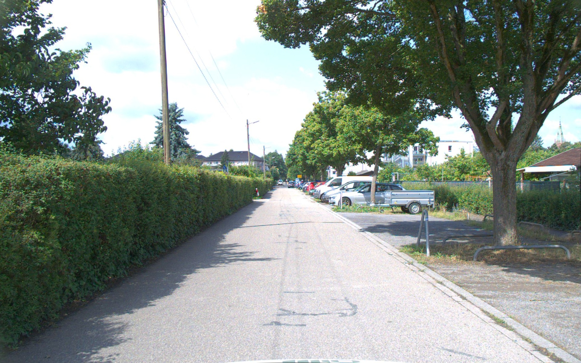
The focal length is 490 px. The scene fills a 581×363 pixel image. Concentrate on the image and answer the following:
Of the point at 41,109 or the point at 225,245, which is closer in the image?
the point at 41,109

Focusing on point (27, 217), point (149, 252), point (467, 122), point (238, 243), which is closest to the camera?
point (27, 217)

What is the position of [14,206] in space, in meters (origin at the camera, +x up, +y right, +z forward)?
(-0.26, -2.73, 4.75)

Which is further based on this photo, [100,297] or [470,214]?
[470,214]

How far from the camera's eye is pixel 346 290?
6875 mm

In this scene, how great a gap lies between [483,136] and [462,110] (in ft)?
2.41

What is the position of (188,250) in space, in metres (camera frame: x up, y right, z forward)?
(-1.45, -2.27, 10.33)

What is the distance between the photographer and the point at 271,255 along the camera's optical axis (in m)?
9.87

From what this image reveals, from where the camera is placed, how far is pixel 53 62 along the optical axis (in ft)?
24.5

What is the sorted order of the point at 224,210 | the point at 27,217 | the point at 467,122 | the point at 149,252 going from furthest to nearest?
the point at 224,210
the point at 467,122
the point at 149,252
the point at 27,217

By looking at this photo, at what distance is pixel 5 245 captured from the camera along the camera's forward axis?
4358 millimetres

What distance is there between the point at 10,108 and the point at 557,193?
1651 centimetres

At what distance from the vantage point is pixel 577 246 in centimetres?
1107

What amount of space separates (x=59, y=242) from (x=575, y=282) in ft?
23.5

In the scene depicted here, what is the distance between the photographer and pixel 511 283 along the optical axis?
733 cm

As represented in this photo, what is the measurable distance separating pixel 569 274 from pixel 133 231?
712 cm

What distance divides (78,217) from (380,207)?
19365 mm

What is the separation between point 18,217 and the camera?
477 cm

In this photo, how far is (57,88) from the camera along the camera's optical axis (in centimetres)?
805

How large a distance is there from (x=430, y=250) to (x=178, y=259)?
5.13 metres

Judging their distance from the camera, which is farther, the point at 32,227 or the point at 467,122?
the point at 467,122

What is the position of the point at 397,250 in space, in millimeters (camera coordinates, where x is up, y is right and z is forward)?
(-1501, 2246, 10740)

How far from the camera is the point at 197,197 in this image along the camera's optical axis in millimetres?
14670
